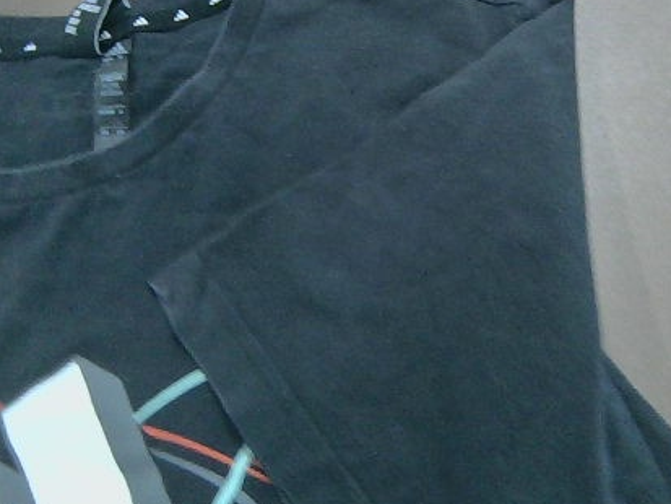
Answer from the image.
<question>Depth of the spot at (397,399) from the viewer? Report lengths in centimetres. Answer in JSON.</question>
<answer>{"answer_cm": 29.2}</answer>
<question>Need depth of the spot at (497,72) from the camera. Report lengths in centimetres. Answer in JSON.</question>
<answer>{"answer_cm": 32.5}</answer>
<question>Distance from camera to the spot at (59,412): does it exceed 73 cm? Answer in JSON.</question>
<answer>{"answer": false}</answer>
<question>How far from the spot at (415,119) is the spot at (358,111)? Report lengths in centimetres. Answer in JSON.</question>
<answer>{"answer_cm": 2.6}</answer>
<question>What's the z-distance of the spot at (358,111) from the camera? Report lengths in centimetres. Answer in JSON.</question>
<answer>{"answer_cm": 33.4}</answer>
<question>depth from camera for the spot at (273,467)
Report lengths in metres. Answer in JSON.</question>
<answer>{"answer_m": 0.291}</answer>
